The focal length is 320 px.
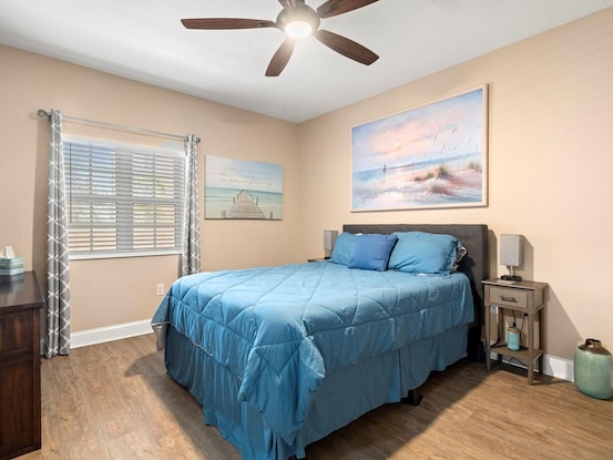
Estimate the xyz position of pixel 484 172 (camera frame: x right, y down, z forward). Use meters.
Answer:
(1.64, -0.53, 2.94)

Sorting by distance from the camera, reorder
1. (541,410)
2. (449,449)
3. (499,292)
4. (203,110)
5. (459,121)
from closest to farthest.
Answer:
(449,449) → (541,410) → (499,292) → (459,121) → (203,110)

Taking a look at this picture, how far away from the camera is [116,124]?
11.1 ft

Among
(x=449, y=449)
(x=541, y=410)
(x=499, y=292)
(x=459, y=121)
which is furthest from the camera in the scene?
(x=459, y=121)

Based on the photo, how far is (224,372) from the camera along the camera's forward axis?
6.00 ft

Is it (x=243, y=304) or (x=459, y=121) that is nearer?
(x=243, y=304)

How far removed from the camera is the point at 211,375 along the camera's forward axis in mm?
1954

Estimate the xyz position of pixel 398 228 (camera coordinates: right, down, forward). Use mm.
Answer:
(1015, -12, 3533)

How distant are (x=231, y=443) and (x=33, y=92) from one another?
341 centimetres

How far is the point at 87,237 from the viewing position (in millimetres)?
3255

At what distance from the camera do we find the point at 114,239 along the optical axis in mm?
3412

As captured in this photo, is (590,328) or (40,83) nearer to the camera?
(590,328)

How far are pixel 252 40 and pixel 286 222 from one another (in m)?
2.62

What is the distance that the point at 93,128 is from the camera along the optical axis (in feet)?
10.7

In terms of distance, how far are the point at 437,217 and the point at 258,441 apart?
2.64 metres

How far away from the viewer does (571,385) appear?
7.81 feet

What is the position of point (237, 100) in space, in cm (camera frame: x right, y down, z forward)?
(-86, -164, 407)

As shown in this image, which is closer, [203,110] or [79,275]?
[79,275]

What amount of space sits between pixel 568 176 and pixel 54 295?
445cm

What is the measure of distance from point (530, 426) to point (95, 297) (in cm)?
376

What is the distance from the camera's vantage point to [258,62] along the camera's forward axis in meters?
3.11

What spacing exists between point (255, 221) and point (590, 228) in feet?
11.7

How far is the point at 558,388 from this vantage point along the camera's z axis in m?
2.34
